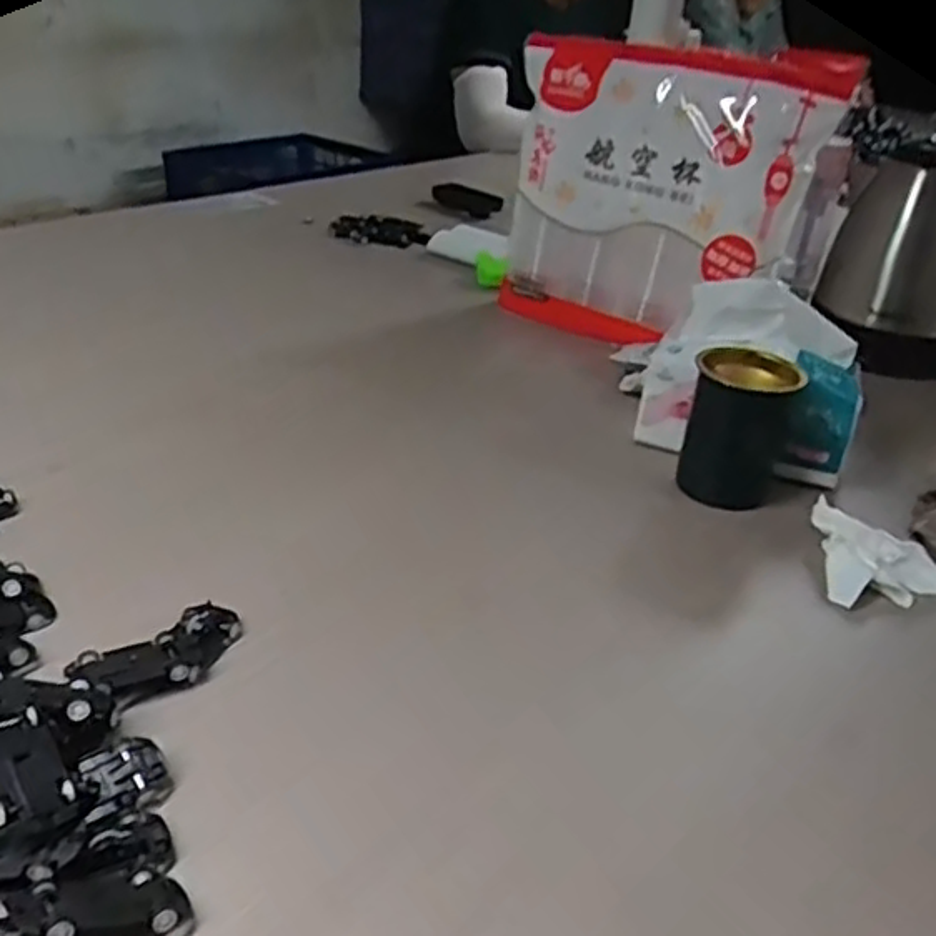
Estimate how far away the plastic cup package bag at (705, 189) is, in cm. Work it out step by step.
Edges: (525, 70), (866, 70)
Actual size ≈ 33.8 cm
Apparent size = 866 - 525 = 341 px
Focal length ≈ 940 px
Distance from the camera = focal length · actual size / apparent size = 940 · 33.8 / 341 = 93.2 cm
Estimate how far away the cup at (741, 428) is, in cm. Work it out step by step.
Edges: (756, 349), (725, 509)
Actual size ≈ 12.0 cm
Apparent size = √((756 - 725)² + (509 - 349)²) = 163 px
Distance from the camera = focal length · actual size / apparent size = 940 · 12.0 / 163 = 69.2 cm
